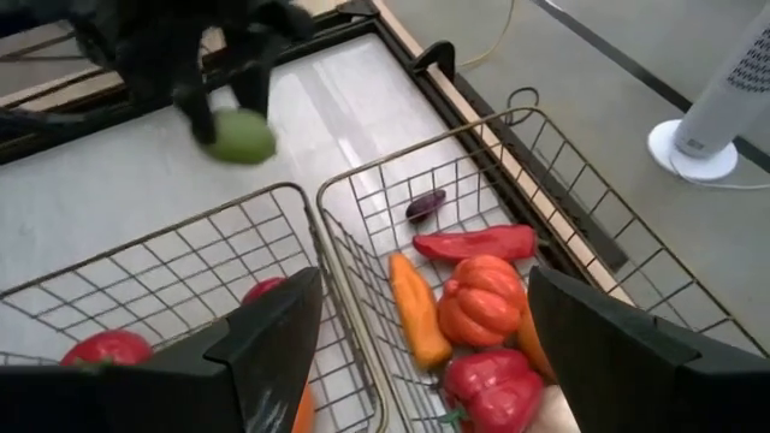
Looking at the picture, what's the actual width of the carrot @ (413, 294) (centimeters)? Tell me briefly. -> The true width of the carrot @ (413, 294) is 3.4 centimeters.
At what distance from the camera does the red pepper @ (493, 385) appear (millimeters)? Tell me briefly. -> The red pepper @ (493, 385) is at a depth of 303 millimeters.
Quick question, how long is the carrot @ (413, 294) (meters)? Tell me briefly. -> The actual length of the carrot @ (413, 294) is close to 0.117 meters.
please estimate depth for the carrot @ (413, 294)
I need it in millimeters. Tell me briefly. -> Seen from the camera, the carrot @ (413, 294) lies at a depth of 382 millimeters.
